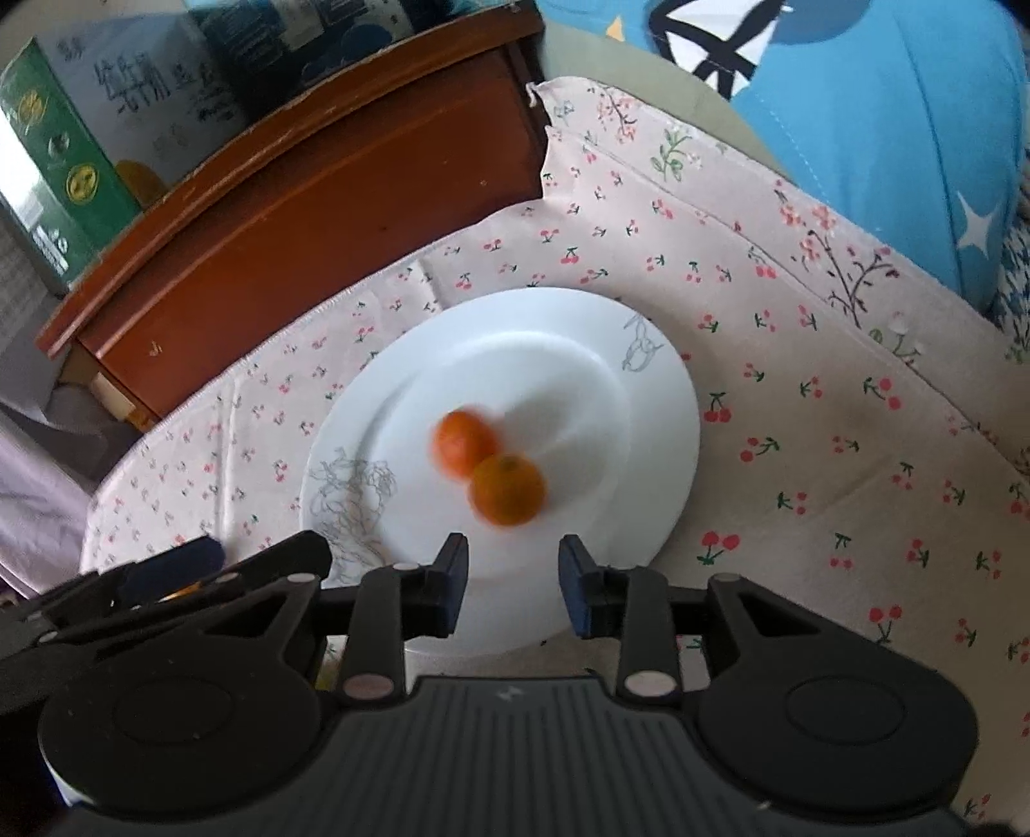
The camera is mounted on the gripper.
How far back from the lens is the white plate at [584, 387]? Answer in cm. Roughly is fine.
The z-distance from the camera to the white plate at [584, 387] is 23 cm.
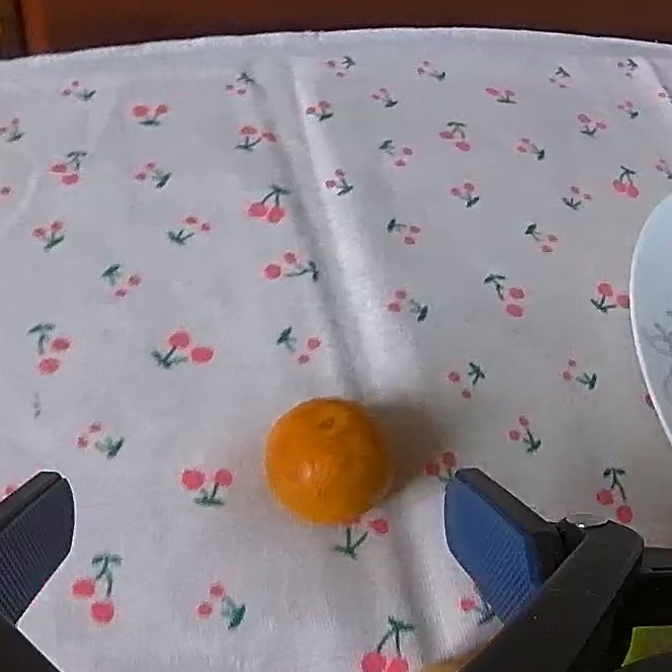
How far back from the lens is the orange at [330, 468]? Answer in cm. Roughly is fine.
The z-distance from the camera to the orange at [330, 468] is 18 cm.
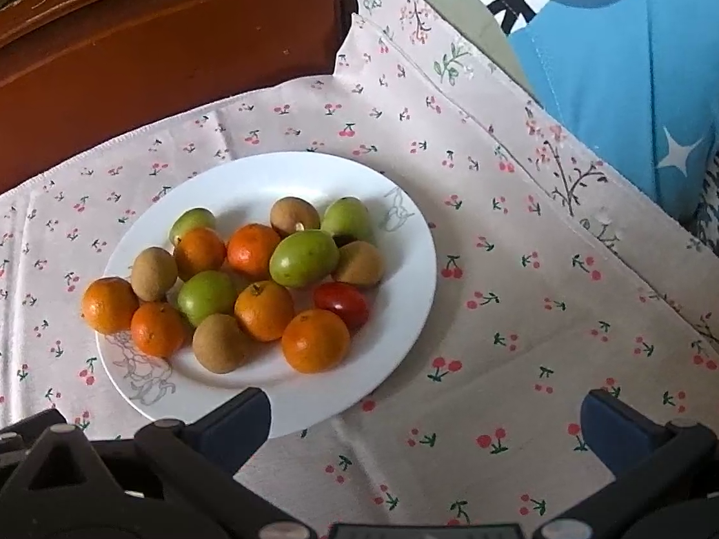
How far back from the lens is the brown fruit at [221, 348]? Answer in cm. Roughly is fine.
The z-distance from the camera to the brown fruit at [221, 348] is 22 cm.
